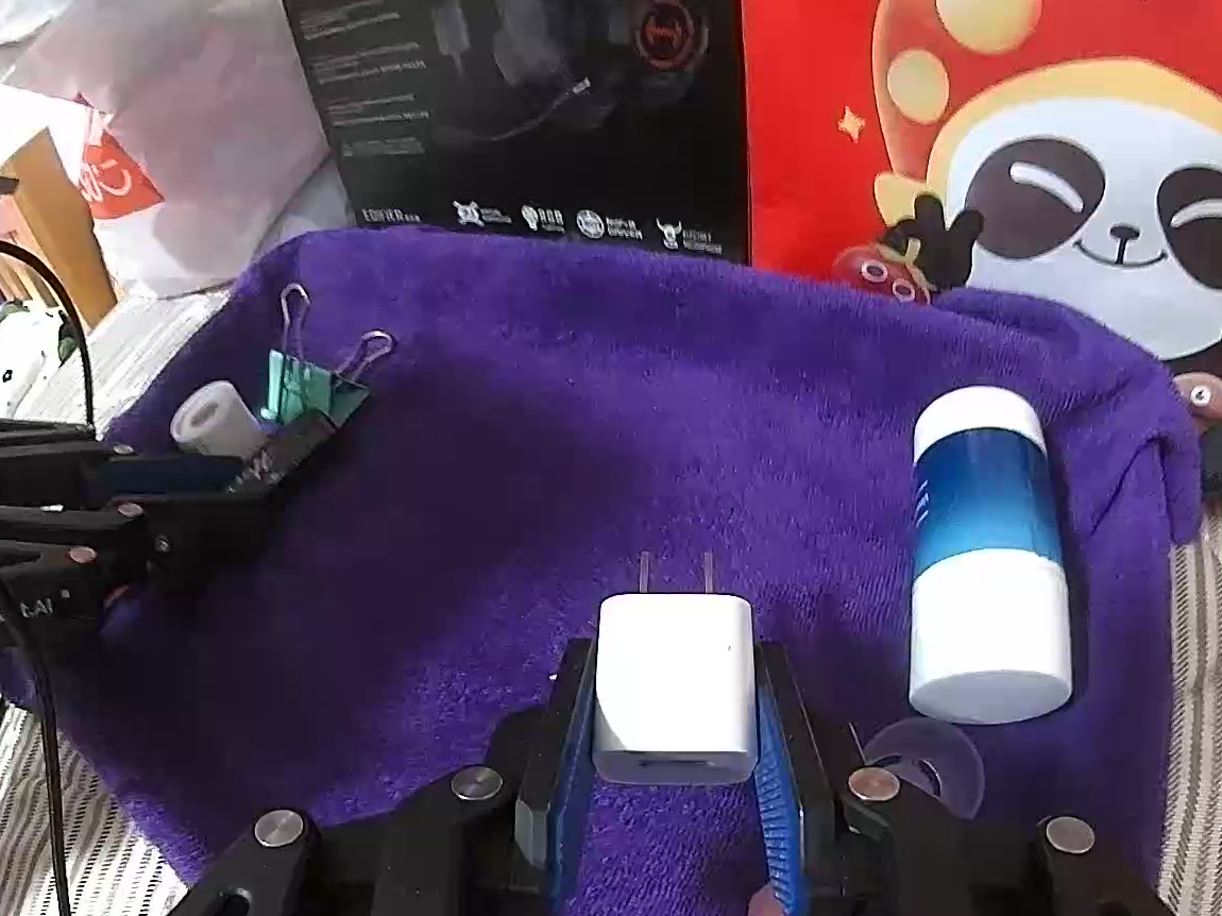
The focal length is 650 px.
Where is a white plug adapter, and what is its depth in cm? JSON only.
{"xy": [676, 660], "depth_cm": 10.5}
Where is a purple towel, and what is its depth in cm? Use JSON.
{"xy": [570, 410], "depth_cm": 20.1}
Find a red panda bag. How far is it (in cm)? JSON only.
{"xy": [1125, 46], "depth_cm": 10.3}
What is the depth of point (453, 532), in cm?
17.7
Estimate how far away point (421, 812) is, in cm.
6.9
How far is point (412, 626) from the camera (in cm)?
16.1
